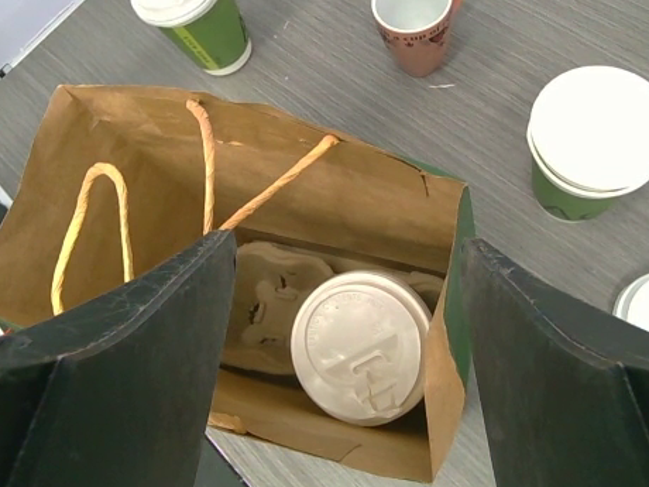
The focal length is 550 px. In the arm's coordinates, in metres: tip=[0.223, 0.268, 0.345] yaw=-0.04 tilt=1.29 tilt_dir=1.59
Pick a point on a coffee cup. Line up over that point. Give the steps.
Coffee cup: at (416, 2)
Where the gripper would land: (414, 343)
Error right in the picture ≈ 0.007 m
Error up in the picture ≈ 0.310 m
Picture right, in the arm's axes = (cos(yaw), sin(yaw)) = (cos(-0.04), sin(-0.04)) = (0.999, -0.040)
Picture up, in the arm's axes = (-sin(yaw), cos(yaw)) = (0.040, 0.999)
Move = error right · picture right + error up · picture up = 0.007 · (0.999, -0.040) + 0.310 · (0.040, 0.999) = (0.019, 0.309) m
Goal = tip + move = (0.223, 0.268) + (0.019, 0.309) = (0.242, 0.577) m
Distance to move = √(0.019² + 0.309²) = 0.310 m
Already lined up (within 0.02 m)? 0.310 ≥ 0.02, so no
